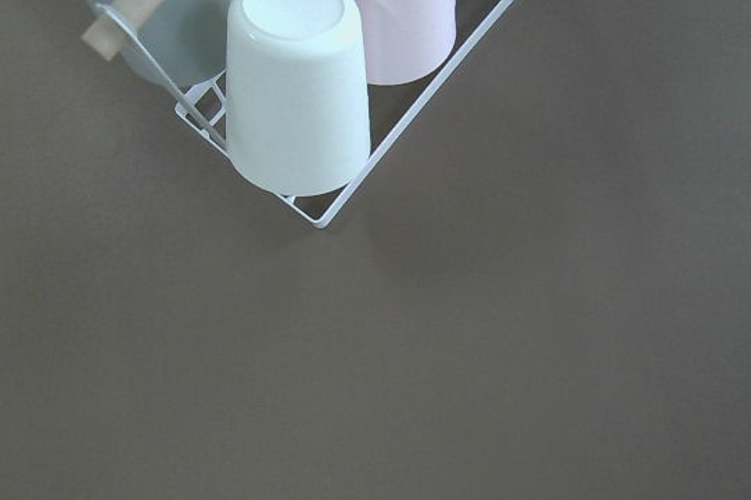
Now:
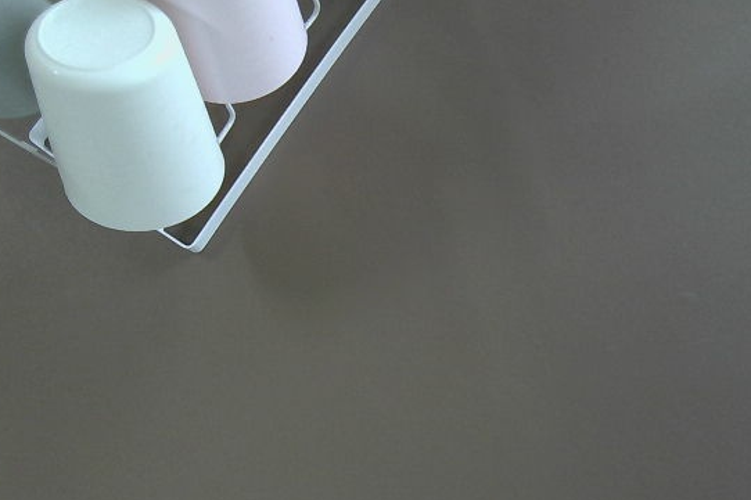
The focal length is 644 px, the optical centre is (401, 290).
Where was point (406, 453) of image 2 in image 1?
[509, 434]
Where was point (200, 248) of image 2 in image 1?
[324, 224]
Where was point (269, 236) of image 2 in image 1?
[390, 217]
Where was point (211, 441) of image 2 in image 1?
[322, 405]
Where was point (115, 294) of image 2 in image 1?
[242, 261]
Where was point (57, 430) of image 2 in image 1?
[178, 382]
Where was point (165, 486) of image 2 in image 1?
[276, 445]
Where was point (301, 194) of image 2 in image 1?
[423, 180]
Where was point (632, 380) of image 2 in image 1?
[737, 382]
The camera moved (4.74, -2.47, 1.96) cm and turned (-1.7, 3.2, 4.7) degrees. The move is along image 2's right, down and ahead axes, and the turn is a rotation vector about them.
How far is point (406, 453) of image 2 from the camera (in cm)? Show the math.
Same point in image 1: (509, 434)
Lens distortion: small
Corrected for the turn = (509, 434) rotated by (1.7, -3.2, -4.7) degrees = (482, 405)
Parallax in x = 482 − 406 = 76 px
Pixels from centre = 482 − 401 = 81 px
Depth = (focal length × move right − pixels from centre × move ahead) / parallax = (644 × 4.74 − 81 × 1.96) / 76 = (3052.56 − 158.76) / 76 = 2893.8 / 76 = 38.1 cm
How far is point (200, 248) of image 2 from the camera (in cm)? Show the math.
Same point in image 1: (324, 224)
Lens distortion: small
Corrected for the turn = (324, 224) rotated by (1.7, -3.2, -4.7) degrees = (281, 212)
Parallax in x = 281 − 200 = 81 px
Pixels from centre = 281 − 401 = -120 px
Depth = (focal length × move right − pixels from centre × move ahead) / parallax = (644 × 4.74 − (-120) × 1.96) / 81 = (3052.56 − (-235.2)) / 81 = 3287.76 / 81 = 40.6 cm
